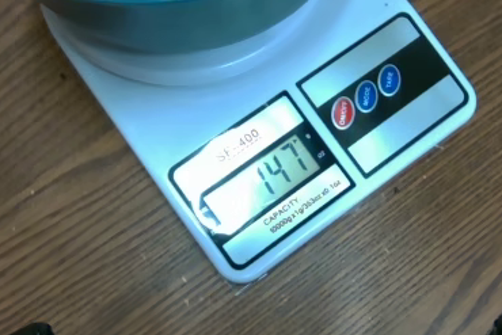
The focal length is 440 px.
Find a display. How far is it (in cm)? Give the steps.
Position in the image: (270, 174)
Edges: (214, 216), (307, 149)
Apparent span = sqrt((307 - 214)^2 + (216 - 149)^2) = 115 px
Physical span: about 5.2 cm
Depth = focal length * physical span / apparent span = 440 * 5.2 / 115 = 19.9 cm
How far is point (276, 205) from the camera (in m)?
0.201
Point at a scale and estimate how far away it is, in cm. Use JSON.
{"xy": [270, 124], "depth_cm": 20.6}
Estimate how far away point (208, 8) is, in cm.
13.5
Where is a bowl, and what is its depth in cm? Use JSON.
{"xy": [189, 22], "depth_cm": 14.4}
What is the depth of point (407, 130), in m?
0.211
